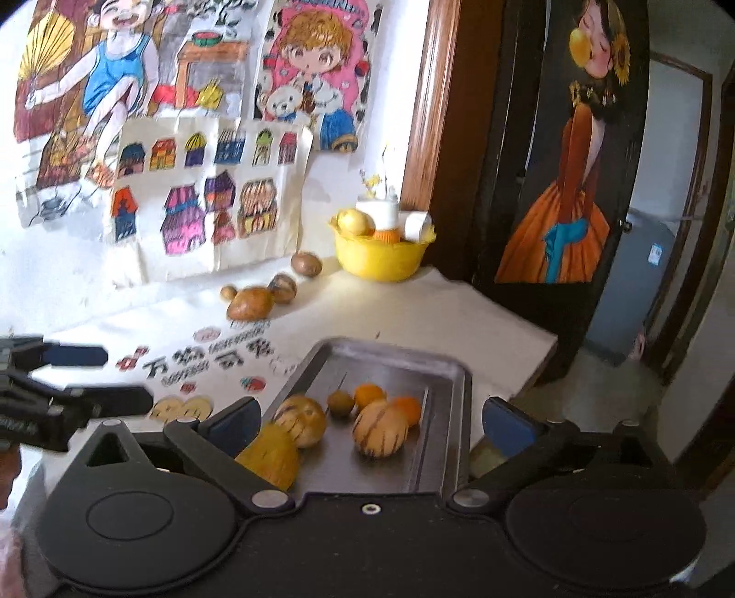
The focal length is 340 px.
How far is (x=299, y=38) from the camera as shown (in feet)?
1.468

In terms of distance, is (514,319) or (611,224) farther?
(611,224)

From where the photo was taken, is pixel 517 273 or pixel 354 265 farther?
pixel 517 273

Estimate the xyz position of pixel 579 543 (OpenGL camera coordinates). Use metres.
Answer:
(0.032, -0.035, -0.037)

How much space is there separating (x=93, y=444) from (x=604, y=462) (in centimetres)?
12.5

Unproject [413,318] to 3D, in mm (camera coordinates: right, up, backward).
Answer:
(70, -2, -568)

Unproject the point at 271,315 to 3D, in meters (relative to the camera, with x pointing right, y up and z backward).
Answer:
(-0.153, 0.001, -0.516)

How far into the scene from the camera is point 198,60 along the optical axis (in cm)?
35.6

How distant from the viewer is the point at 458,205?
793mm

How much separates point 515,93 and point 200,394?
94.4 cm

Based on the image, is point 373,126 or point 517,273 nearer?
point 373,126

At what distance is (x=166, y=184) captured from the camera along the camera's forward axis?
422 millimetres

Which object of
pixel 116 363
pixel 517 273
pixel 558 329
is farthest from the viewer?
pixel 558 329

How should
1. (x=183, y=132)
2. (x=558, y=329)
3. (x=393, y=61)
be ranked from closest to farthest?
(x=183, y=132), (x=393, y=61), (x=558, y=329)

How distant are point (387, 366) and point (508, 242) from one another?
2.253ft

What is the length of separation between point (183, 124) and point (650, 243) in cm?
197.4

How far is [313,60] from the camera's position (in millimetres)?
493

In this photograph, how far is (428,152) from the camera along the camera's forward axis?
65.2 cm

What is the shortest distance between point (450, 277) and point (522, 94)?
21.82 inches

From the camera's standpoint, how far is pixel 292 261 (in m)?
0.634

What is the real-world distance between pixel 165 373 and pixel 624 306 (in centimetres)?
201.0

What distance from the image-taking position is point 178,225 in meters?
0.470

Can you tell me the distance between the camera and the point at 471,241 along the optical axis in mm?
902
